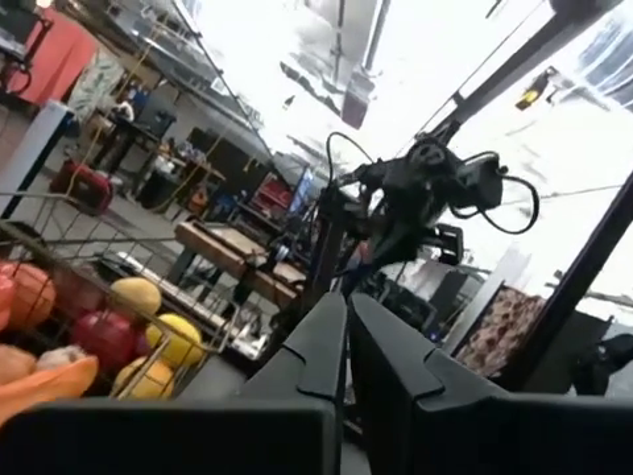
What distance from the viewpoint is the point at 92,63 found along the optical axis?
4.46 metres

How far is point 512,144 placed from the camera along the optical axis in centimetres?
434.5

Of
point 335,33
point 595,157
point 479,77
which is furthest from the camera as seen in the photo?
point 335,33

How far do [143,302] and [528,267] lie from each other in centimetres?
470.1

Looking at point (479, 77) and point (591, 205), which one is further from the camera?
point (591, 205)

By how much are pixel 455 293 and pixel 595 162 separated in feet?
6.20

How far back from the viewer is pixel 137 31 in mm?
4890

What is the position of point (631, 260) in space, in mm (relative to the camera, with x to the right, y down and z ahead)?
(3059, 226, 4151)

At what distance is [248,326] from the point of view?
3.003ft

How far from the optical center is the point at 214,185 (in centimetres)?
525.3

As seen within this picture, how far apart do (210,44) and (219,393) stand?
524.4 cm

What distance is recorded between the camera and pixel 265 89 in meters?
5.19

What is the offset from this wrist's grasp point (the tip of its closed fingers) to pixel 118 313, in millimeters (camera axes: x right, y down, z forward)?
(-243, 70, 389)

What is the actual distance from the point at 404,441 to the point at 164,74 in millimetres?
5659

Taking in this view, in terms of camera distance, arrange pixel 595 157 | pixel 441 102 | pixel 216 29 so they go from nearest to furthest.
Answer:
pixel 441 102, pixel 595 157, pixel 216 29

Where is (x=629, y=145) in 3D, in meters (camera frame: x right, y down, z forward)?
(2.455, -0.718, 3.352)

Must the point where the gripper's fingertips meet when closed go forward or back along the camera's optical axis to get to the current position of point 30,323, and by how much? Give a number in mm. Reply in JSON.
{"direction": "forward", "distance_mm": 325}

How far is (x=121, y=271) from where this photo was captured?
2.552 ft

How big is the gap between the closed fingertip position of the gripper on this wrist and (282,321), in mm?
684

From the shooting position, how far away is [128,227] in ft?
14.34

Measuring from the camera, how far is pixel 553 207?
4.61 m

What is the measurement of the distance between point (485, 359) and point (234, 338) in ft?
12.16

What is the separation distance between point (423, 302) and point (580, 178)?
224.1cm

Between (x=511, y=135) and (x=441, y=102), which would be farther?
(x=511, y=135)

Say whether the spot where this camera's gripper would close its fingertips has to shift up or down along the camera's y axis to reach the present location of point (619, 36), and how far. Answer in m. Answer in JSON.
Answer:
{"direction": "up", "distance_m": 0.984}

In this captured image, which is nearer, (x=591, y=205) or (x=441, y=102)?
(x=441, y=102)

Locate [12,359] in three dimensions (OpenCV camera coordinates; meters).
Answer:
(-0.237, 0.095, 0.326)
